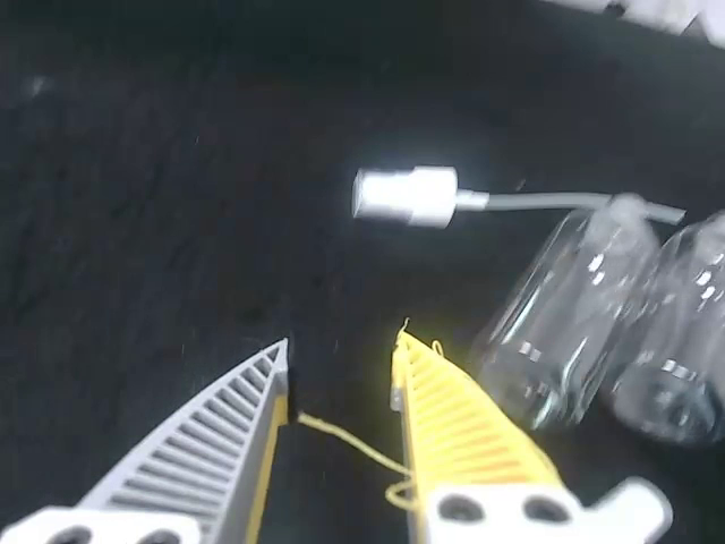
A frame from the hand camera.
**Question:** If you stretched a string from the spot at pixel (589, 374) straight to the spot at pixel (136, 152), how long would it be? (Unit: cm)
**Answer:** About 20.5 centimetres.

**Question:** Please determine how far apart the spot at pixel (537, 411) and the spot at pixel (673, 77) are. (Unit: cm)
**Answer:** About 29.2 centimetres.

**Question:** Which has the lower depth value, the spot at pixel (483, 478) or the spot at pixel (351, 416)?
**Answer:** The spot at pixel (483, 478).

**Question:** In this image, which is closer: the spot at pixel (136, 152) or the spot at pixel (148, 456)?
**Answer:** The spot at pixel (148, 456).

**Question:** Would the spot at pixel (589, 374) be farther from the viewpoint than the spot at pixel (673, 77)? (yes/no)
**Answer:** No.

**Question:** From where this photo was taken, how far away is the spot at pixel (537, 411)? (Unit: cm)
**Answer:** About 17.9 centimetres.

